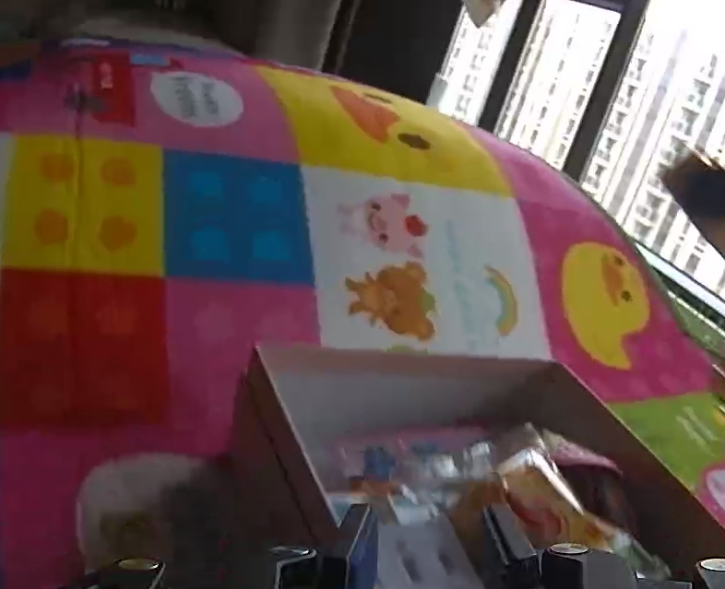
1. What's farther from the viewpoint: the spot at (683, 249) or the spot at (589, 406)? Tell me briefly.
That's the spot at (683, 249).
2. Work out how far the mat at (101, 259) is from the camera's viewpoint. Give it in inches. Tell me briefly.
Estimated at 15.0 inches.
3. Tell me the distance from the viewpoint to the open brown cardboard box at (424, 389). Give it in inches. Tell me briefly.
Estimated at 14.9 inches.
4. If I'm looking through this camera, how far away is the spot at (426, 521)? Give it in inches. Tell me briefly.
Approximately 9.9 inches.
